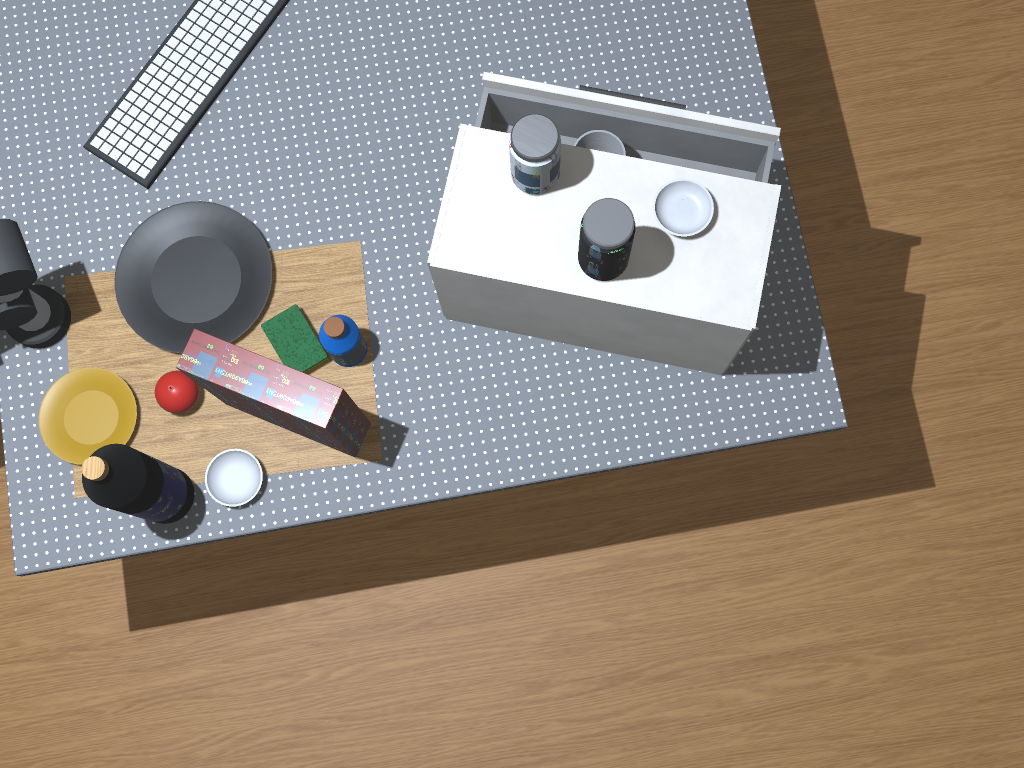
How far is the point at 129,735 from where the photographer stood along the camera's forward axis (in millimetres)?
2425

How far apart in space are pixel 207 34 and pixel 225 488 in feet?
2.48

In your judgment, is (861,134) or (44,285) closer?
(44,285)

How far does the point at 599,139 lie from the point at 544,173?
7.90 inches

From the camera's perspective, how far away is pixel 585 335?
1835 mm

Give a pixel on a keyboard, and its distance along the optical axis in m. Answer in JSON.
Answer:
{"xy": [180, 85], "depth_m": 1.999}

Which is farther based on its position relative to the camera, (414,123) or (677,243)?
(414,123)

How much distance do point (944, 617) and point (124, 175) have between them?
1754 millimetres

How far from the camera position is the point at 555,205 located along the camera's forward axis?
1660 millimetres

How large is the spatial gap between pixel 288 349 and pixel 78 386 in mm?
337

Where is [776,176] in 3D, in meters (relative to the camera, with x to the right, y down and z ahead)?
(0.425, -0.333, 1.958)

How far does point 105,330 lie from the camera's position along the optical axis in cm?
193.4

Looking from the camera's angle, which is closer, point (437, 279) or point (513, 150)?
point (513, 150)

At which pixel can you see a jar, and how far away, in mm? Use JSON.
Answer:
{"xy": [606, 239], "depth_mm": 1496}

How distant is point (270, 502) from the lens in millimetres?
1872

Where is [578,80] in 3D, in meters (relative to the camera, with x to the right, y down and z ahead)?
(0.109, -0.498, 2.001)

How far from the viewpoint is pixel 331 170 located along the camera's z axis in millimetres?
1980

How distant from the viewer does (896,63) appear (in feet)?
8.77

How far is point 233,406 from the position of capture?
6.168 feet
